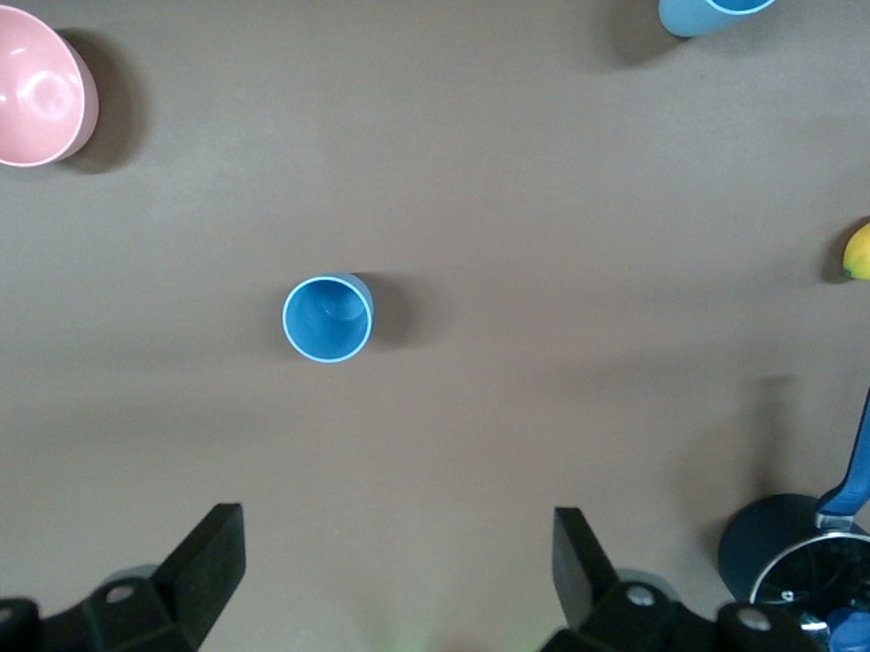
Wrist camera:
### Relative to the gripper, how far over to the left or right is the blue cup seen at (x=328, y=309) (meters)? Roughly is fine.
left 0.10 m

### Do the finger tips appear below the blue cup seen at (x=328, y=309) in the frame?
yes

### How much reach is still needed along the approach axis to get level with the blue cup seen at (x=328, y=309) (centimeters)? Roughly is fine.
approximately 41 cm

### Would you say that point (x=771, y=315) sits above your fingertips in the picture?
yes

